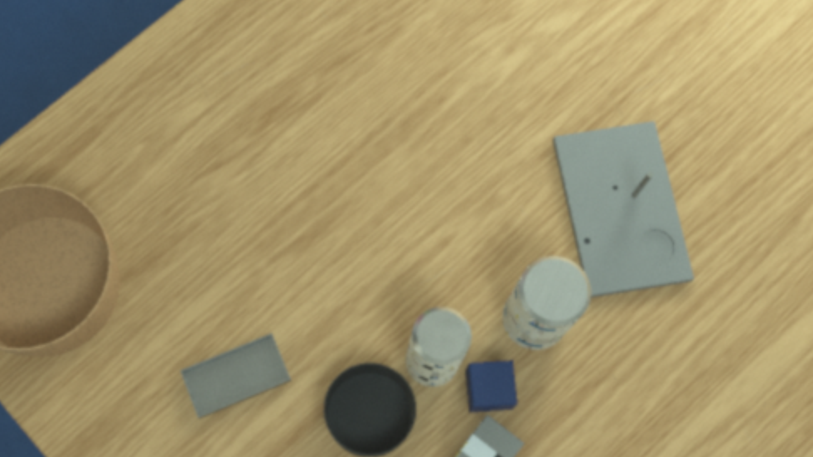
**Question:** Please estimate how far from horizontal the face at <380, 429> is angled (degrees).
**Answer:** 0

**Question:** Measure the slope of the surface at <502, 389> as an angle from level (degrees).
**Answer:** 0

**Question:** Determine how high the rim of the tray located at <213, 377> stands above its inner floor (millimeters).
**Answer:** 10

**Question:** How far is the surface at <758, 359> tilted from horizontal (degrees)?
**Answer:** 0

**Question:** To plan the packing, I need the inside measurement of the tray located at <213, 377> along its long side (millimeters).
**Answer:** 95

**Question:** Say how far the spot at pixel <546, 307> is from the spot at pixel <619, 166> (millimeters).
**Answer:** 232

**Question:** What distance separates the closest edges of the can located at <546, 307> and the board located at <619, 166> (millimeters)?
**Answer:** 26

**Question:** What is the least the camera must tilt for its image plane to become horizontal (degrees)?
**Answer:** 17

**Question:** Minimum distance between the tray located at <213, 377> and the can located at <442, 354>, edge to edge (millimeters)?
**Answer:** 116

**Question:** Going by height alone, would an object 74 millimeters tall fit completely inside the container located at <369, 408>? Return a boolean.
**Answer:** False

